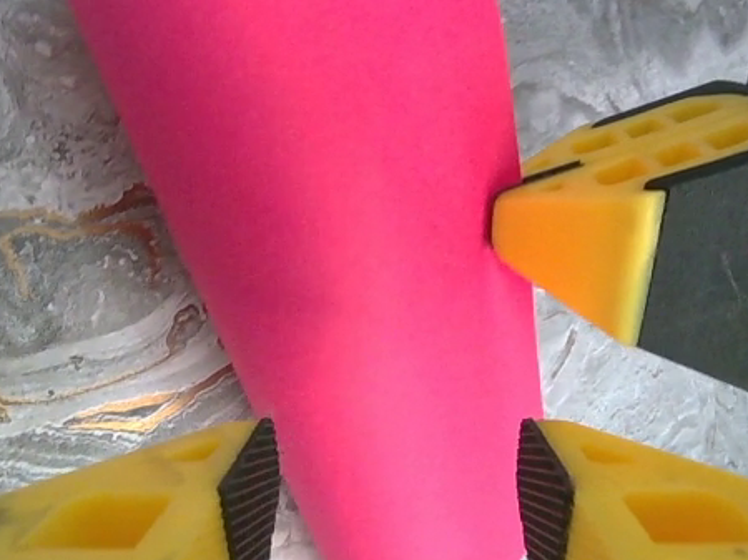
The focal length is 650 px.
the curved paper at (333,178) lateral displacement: 1.2 cm to the left.
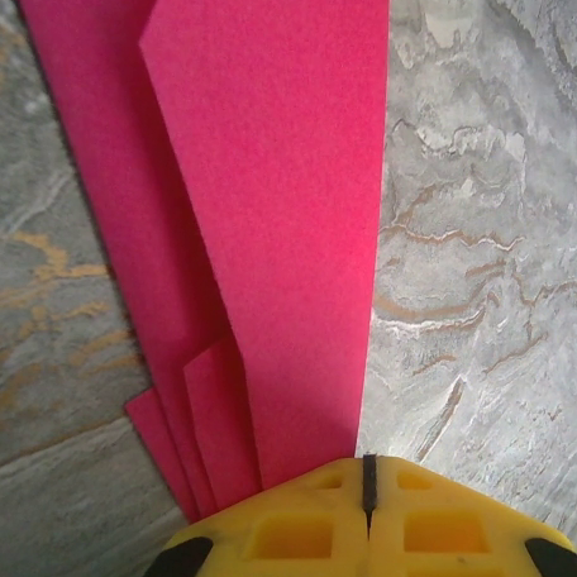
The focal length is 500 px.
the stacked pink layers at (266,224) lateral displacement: 1.4 cm to the left.
